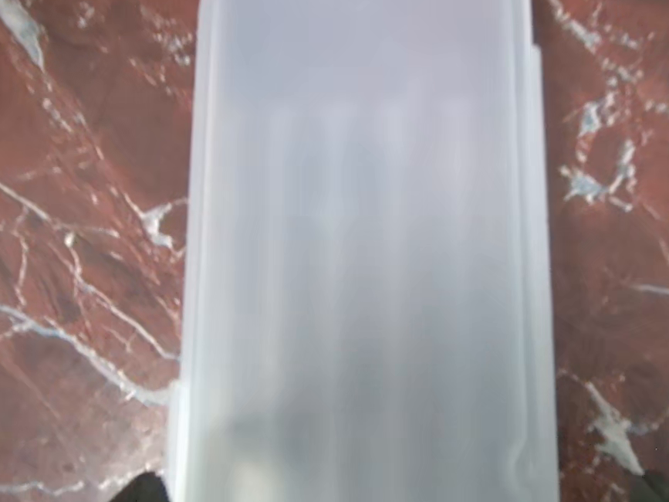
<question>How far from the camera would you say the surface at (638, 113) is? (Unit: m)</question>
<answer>0.110 meters, roughly.</answer>
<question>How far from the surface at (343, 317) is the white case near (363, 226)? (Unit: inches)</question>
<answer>About 0.8 inches.</answer>
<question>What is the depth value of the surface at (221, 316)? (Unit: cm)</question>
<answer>13.0 centimeters from the camera.</answer>
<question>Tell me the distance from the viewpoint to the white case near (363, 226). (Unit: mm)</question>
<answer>Close to 123 millimeters.</answer>
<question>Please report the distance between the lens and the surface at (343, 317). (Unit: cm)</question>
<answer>About 12.3 centimeters.</answer>
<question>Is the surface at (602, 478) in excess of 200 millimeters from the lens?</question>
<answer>no</answer>
